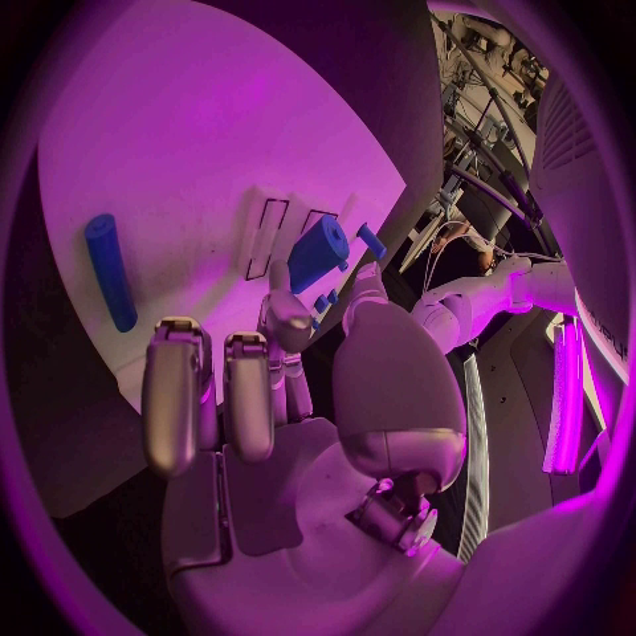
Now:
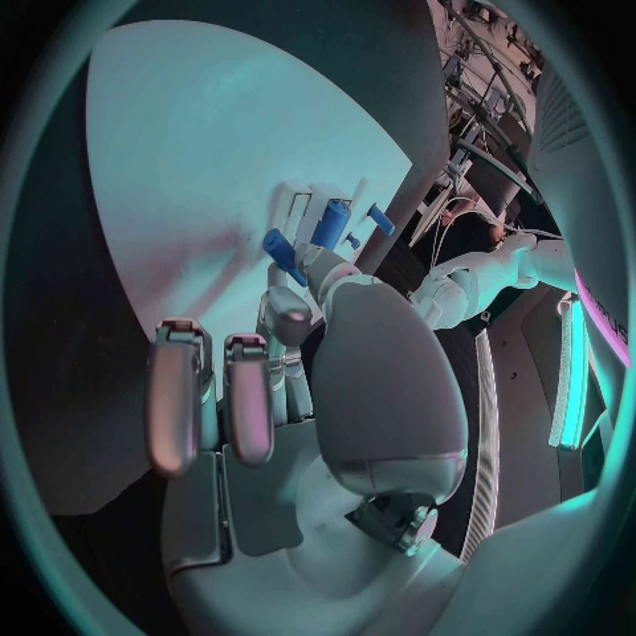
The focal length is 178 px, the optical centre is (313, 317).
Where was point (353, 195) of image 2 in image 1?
[341, 211]
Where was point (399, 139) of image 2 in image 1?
[393, 155]
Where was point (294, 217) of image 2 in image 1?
[268, 228]
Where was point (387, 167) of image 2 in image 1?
[379, 185]
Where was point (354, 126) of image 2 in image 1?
[343, 130]
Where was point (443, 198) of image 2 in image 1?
[433, 225]
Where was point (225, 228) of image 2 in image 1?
[184, 235]
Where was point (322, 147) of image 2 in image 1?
[304, 149]
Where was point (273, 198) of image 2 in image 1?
[243, 203]
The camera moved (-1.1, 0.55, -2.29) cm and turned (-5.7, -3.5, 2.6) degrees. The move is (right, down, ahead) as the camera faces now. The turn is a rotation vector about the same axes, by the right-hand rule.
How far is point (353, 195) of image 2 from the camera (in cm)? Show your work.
Same point in image 1: (341, 211)
Lens distortion: too large to triangulate
Depth: about 18.6 cm
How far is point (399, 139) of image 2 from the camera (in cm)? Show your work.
Same point in image 1: (393, 155)
Lens distortion: too large to triangulate
Depth: about 17.1 cm
